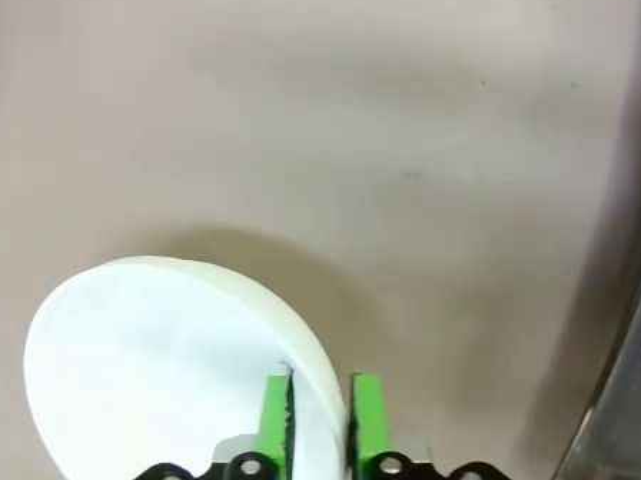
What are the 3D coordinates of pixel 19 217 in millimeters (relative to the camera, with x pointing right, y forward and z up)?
(-133, 204, 11)

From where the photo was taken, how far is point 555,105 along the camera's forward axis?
0.141m

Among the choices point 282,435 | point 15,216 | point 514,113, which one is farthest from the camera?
point 15,216

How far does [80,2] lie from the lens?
169 mm

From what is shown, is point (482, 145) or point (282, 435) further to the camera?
point (482, 145)

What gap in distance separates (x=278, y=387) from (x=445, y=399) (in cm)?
7.2

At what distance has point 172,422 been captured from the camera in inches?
7.11

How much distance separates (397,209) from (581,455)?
0.109 m

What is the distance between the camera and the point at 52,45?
0.177m

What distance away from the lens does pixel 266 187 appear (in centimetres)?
17.2

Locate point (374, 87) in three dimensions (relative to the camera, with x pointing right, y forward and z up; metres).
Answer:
(0.017, 0.154, 0.046)

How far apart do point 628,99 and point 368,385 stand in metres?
0.114

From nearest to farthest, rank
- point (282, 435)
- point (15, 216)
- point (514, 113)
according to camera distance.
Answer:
point (282, 435) → point (514, 113) → point (15, 216)

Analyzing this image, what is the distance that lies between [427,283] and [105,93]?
0.438 feet

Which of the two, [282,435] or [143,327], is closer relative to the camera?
[282,435]

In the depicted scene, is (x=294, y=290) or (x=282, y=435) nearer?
(x=282, y=435)

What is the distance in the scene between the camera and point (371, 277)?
0.559ft

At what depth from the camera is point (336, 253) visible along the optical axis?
0.171 metres

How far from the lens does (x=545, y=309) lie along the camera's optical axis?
0.158 m

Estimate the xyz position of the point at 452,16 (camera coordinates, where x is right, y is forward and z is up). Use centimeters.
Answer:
(3.9, 14.2, 6.6)

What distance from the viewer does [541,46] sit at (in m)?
0.138

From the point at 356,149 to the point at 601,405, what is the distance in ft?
0.385

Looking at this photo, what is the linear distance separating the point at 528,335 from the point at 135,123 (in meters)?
0.155
